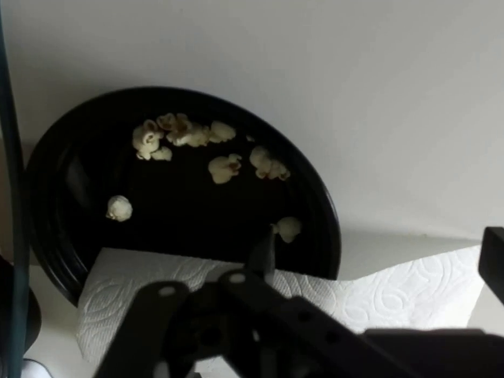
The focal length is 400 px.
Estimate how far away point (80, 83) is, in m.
0.234
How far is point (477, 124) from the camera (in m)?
0.230
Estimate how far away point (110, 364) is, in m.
0.082
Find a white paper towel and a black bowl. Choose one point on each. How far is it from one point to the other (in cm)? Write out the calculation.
White paper towel: pixel (419, 295), depth ≈ 26.5 cm
Black bowl: pixel (203, 219), depth ≈ 26.9 cm
Difference across the image ≈ 15.4 cm
Depth difference = 26.9 - 26.5 = 0.4 cm
Total distance = √(difference across the image² + depth difference²) = √(15.4² + 0.4²) = 15.4 cm
